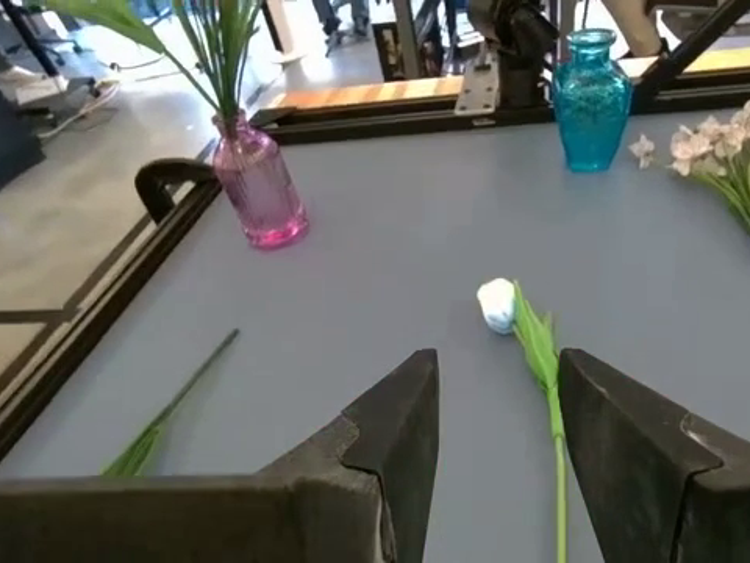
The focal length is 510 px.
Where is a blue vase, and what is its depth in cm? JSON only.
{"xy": [591, 83], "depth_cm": 46.2}
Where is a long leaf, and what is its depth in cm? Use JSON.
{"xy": [142, 446], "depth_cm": 33.2}
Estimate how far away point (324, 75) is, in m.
3.29
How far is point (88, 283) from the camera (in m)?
2.00
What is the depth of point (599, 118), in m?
0.48
